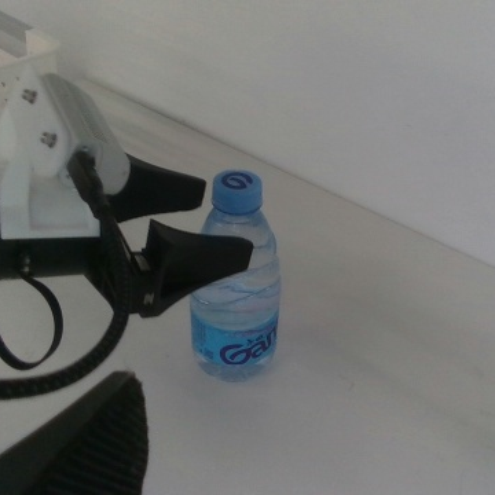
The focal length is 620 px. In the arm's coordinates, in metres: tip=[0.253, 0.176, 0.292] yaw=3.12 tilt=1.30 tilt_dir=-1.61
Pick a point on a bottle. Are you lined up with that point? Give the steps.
Bottle: at (235, 294)
Going straight down, the gripper lands: below the image
Error right in the image: about -0.036 m
Error up in the image: about 0.242 m
Image right, in the arm's axes = (cos(yaw), sin(yaw)) = (cos(3.12), sin(3.12)) = (-1.000, 0.022)
Image up, in the arm's axes = (-sin(yaw), cos(yaw)) = (-0.022, -1.000)
Move = error right * image right + error up * image up = -0.036 * (-1.000, 0.022) + 0.242 * (-0.022, -1.000) = (0.031, -0.243) m
Target = tip + move = (0.253, 0.176) + (0.031, -0.243) = (0.284, -0.067) m
Length of the move = sqrt(0.031^2 + (-0.243)^2) = 0.245 m
Lined up (within 0.02 m)? 0.245 >= 0.02, so no
